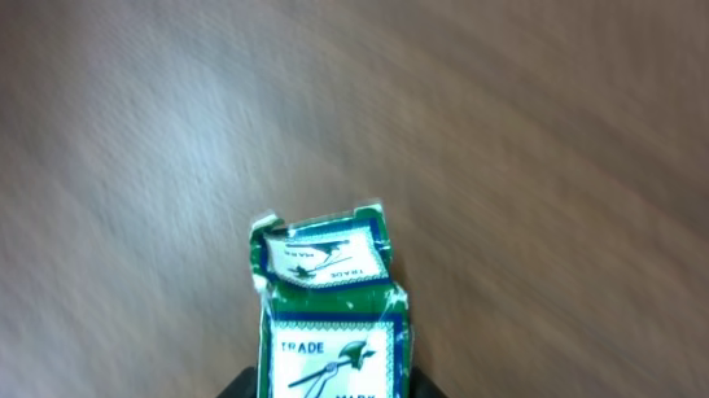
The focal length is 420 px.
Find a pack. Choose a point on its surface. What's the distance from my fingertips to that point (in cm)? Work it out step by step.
Where the fingertips would meet: at (332, 386), depth ≈ 9.5 cm
Pack: at (335, 335), depth ≈ 7.8 cm
Forward = object depth - fingertip depth = 7.8 - 9.5 = -1.7 cm
Right of the fingertips ≈ 0.1 cm
Down from the fingertips ≈ -1.6 cm
Total distance = √(forward² + right² + down²) = √((-1.7)² + 0.1² + (-1.6)²) = 2.3 cm
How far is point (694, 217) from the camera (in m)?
0.114
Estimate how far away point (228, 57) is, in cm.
12.5
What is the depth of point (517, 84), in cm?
12.3
